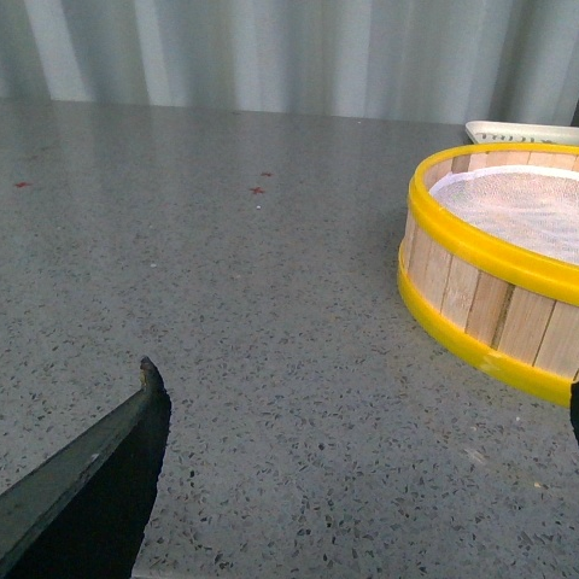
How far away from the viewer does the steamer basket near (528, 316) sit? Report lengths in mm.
211 millimeters.
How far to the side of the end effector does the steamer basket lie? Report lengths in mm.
Right: 82 millimeters.
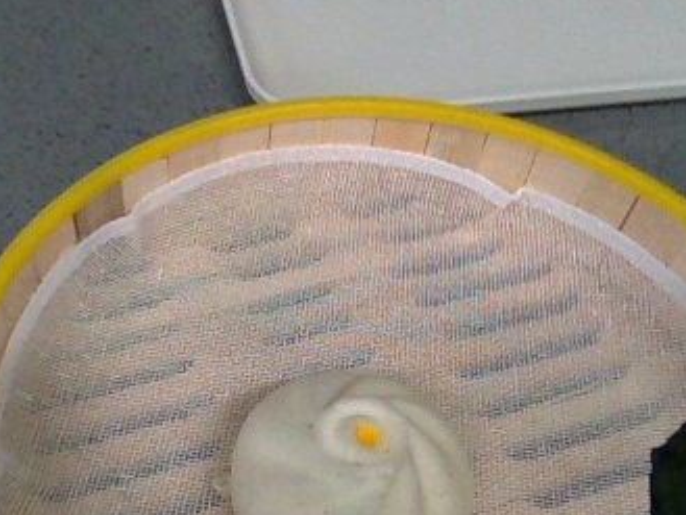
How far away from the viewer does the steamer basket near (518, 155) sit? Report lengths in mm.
260 millimeters.
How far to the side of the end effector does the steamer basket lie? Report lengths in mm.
Right: 84 millimeters.
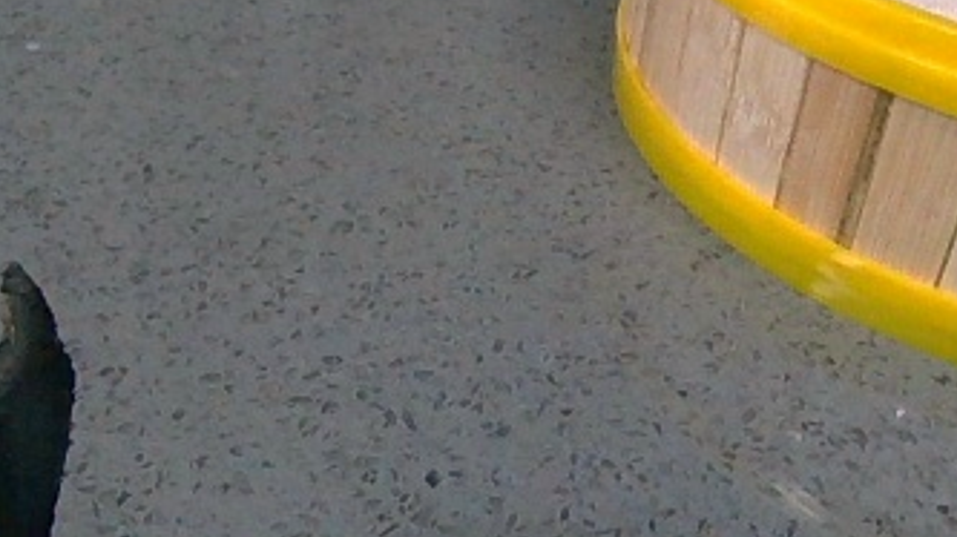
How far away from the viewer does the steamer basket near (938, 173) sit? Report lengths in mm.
209 millimeters.
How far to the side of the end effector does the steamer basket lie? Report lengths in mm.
Right: 83 millimeters.
